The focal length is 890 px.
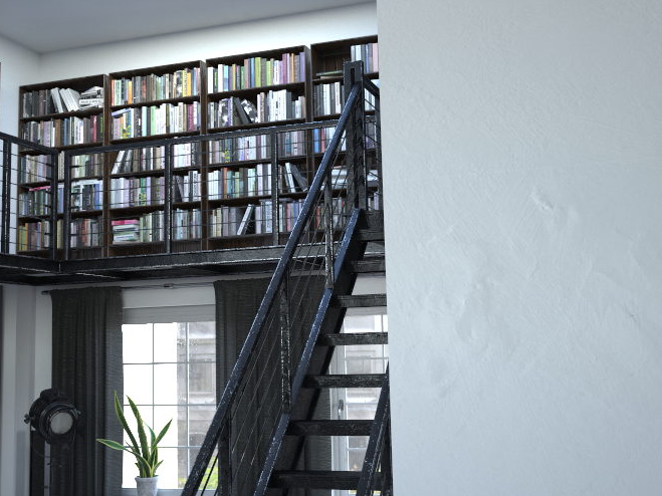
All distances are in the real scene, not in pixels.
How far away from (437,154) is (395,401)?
54 centimetres

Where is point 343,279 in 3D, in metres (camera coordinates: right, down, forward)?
(0.06, 0.15, 4.29)

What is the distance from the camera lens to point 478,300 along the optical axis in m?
1.86

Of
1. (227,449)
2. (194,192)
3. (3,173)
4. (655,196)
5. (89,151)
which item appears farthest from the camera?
(194,192)

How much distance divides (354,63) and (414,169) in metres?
2.94

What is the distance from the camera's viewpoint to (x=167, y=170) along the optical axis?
639cm

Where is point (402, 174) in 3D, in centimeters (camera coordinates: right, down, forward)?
(16, -16, 195)

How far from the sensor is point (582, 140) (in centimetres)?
182

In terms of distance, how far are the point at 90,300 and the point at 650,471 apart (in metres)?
6.31

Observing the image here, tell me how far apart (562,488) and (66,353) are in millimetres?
6327

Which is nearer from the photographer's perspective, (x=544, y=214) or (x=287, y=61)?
(x=544, y=214)

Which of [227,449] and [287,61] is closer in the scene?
[227,449]

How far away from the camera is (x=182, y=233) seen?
23.2ft

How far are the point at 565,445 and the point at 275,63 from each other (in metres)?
5.54

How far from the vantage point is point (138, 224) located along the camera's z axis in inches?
286

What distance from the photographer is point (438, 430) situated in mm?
1865

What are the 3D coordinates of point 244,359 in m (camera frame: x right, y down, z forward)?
(-0.31, 0.40, 3.18)

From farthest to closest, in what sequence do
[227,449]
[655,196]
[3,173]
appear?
[3,173]
[227,449]
[655,196]

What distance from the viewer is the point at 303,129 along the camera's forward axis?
19.9 ft

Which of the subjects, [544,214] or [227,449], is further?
[227,449]

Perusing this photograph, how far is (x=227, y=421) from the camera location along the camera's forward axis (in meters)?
3.02

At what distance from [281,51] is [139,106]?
4.37ft

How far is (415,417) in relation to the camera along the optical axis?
1.89 meters
